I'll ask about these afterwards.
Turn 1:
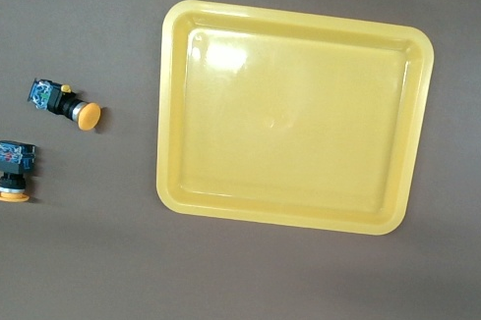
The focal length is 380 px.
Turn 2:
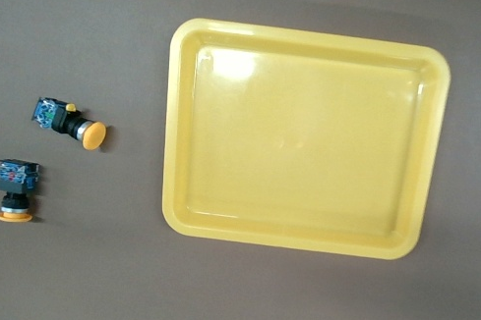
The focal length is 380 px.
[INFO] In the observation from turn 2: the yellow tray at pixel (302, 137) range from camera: 49.3 cm
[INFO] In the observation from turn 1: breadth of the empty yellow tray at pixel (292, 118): 33.7 cm
